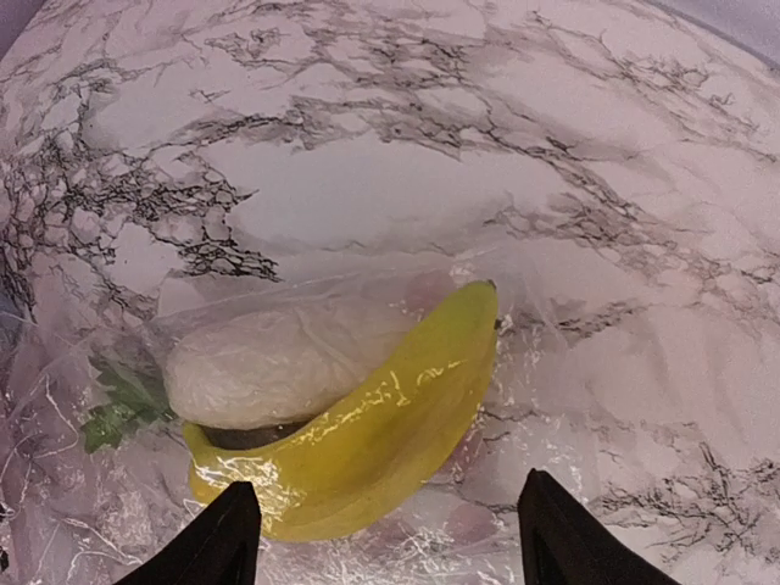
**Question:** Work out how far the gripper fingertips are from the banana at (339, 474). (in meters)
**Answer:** It's 0.055 meters.

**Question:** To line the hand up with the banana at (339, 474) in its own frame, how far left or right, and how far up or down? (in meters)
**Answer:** The gripper should go 0.017 meters to the left and 0.037 meters down.

